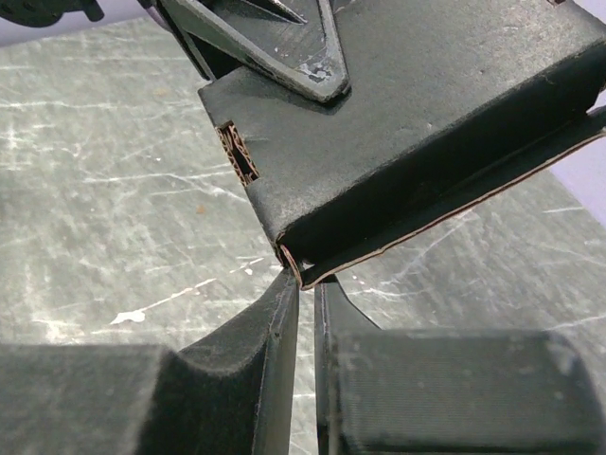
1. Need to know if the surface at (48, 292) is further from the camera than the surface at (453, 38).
yes
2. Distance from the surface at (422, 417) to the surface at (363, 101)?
12.6 centimeters
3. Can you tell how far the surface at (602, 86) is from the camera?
13.4 centimeters
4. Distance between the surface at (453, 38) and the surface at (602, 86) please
5.4 centimeters
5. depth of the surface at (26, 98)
59.9 centimeters
